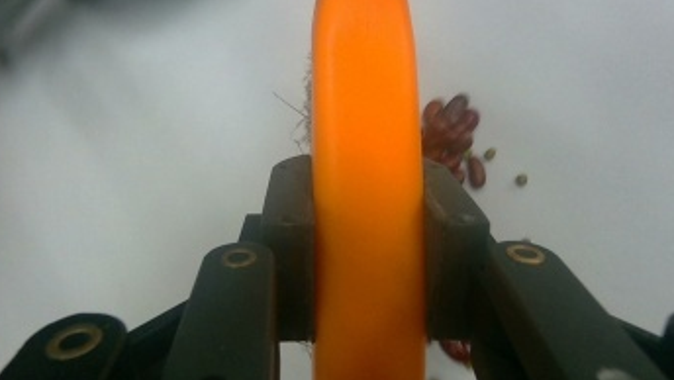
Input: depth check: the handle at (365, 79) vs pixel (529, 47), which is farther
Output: pixel (529, 47)
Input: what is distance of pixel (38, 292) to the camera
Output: 23.1 centimeters
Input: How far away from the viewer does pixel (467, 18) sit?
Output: 21.8 centimeters
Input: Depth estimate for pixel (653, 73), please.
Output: 19.3 centimeters
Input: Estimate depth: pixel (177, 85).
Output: 24.5 centimeters
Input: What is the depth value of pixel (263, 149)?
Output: 22.3 centimeters
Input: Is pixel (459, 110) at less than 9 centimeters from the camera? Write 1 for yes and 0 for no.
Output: 0
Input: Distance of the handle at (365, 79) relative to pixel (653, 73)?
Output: 18.4 centimeters
